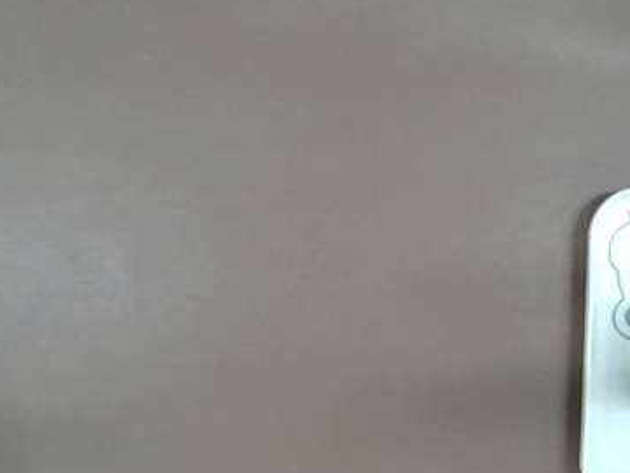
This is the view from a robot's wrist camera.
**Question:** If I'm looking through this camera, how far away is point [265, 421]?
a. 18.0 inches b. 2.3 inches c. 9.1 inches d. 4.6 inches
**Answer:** a

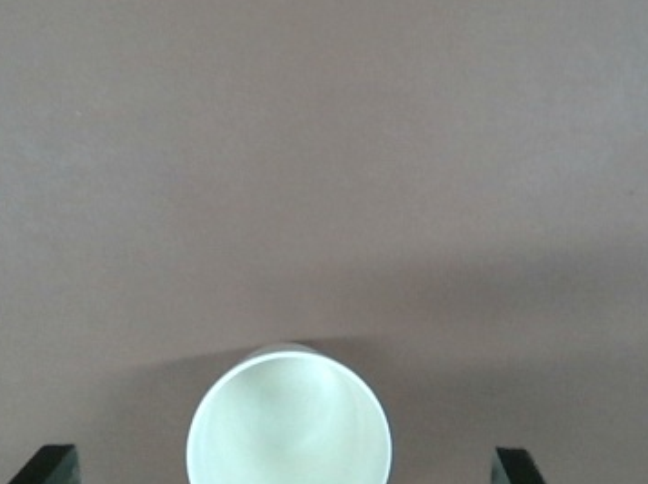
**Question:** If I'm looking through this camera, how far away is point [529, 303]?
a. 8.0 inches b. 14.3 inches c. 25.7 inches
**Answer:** b

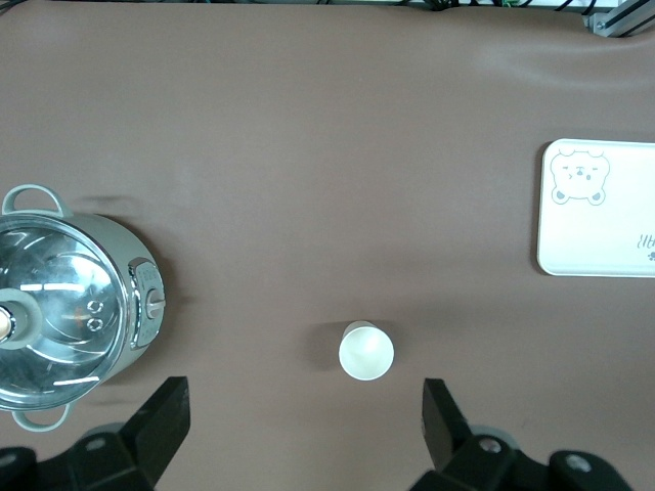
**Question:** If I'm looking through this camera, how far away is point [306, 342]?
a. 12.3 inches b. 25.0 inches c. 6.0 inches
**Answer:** b

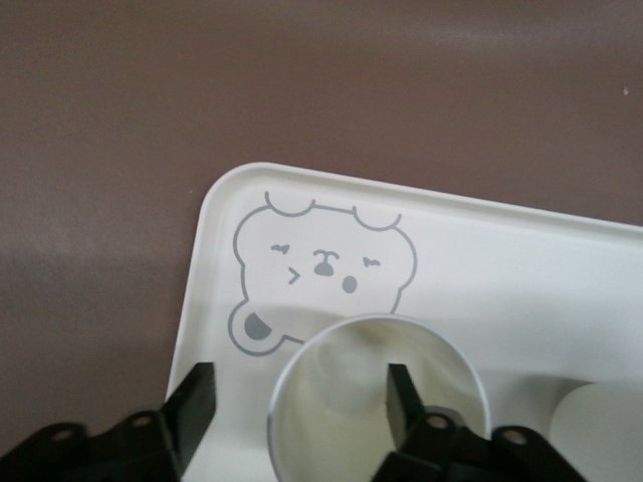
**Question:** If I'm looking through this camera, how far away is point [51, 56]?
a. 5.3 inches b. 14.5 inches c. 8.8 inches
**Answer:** c

